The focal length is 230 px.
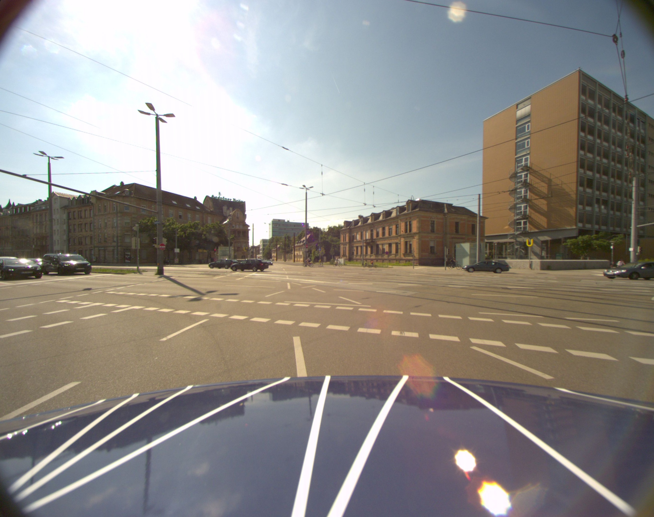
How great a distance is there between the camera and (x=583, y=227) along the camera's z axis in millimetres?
46025

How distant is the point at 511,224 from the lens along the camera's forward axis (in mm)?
53033

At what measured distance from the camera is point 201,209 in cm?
6862

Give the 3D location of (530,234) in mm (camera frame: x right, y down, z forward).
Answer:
(45778, -5965, 51924)

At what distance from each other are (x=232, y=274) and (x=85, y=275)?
38.5 feet

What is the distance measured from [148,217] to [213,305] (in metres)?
62.6

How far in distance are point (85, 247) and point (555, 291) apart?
85.7 meters

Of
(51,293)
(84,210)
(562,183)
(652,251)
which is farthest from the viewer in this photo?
(84,210)

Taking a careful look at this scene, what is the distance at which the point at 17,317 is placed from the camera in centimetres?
686

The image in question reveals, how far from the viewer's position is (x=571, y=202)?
45.4 m

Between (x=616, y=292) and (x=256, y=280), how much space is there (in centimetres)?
2029

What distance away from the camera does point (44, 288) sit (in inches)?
509

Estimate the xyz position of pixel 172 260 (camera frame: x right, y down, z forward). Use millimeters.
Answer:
(-34987, -49, 51742)

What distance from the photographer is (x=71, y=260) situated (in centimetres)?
2146

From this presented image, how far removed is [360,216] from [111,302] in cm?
6958

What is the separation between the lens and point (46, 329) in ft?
18.7

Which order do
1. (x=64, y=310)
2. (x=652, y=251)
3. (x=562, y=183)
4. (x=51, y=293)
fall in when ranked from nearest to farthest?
(x=64, y=310), (x=51, y=293), (x=652, y=251), (x=562, y=183)

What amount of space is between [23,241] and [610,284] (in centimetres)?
12597

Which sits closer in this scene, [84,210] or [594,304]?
[594,304]

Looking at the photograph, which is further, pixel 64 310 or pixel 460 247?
pixel 460 247

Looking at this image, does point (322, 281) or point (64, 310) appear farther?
point (322, 281)

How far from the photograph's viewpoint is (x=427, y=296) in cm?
983

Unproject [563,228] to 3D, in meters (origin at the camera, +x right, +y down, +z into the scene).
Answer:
(47.77, -6.59, 46.75)
